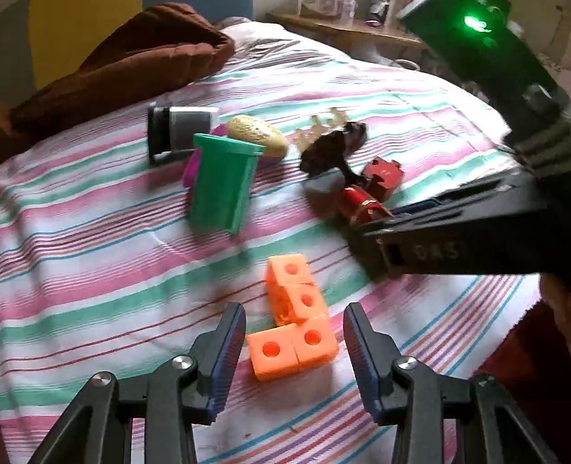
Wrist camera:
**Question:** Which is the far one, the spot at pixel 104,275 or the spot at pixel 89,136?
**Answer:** the spot at pixel 89,136

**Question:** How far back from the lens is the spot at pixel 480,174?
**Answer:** 26.4 centimeters

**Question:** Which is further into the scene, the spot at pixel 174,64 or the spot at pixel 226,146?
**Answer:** the spot at pixel 174,64

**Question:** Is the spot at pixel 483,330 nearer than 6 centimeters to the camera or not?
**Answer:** no

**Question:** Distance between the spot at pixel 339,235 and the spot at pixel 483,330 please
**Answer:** 11.8 centimeters

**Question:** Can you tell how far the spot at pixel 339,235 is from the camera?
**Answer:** 18.3 centimeters

